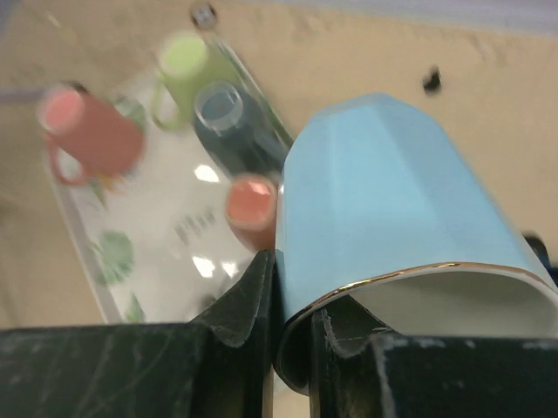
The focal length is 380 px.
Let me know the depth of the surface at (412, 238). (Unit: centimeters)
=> 9.3 centimeters.
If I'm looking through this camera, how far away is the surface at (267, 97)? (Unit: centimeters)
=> 50.8 centimeters.
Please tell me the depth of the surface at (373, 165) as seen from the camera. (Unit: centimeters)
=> 11.7 centimeters.
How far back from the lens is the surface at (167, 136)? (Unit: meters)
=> 0.519 meters.
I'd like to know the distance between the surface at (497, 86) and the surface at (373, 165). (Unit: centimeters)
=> 42.4 centimeters.
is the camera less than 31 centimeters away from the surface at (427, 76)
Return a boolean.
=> False
